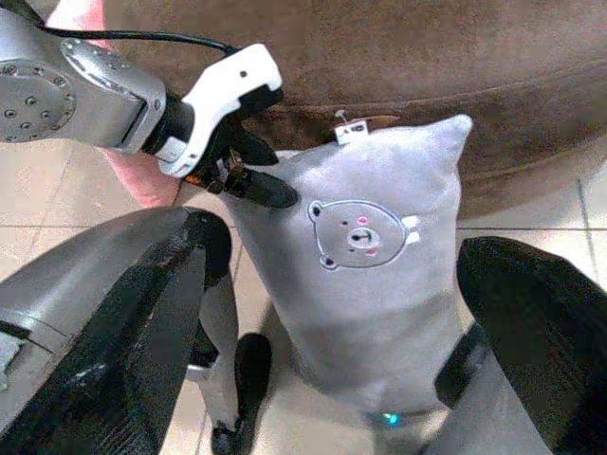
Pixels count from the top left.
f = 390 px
What's the distance between pixel [220, 105] and the grey pillow at [376, 284]? Answer in centimetres.
They're about 21.6cm apart.

What's the distance between pixel [346, 28] and pixel [40, 125]? Answer in centimetres.
They're about 23.6cm apart.

What's the distance between pixel [375, 69] and pixel [226, 232]? Answer in centimetres.
They're about 25.1cm apart.

What's the distance between pixel [597, 300] and pixel [185, 313]? Answer in centimetres.
They're about 7.9cm apart.

At what distance from the camera does the grey pillow at [376, 284] appear? Answer in centimetres.
Estimated at 36.8cm.

